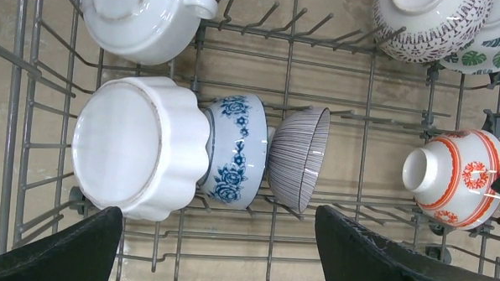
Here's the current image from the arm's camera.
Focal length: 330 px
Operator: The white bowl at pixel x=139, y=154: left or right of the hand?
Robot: left
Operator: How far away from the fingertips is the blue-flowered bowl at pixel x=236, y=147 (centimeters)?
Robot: 13.4
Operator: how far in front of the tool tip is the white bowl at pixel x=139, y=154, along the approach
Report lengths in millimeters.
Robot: 102
